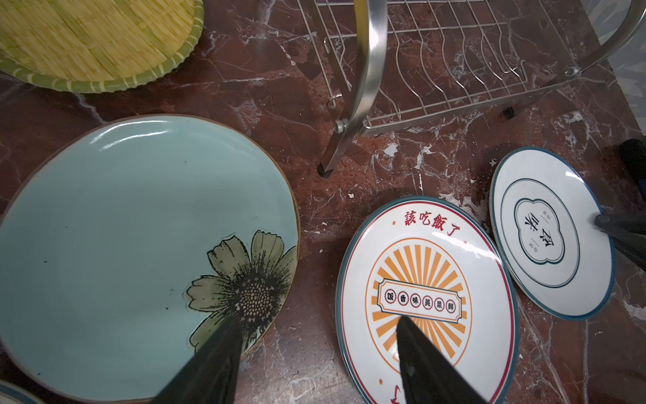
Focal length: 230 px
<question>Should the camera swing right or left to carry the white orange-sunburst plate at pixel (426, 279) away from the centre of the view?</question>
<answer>left</answer>
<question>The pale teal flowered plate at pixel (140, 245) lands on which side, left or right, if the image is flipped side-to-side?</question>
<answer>right</answer>
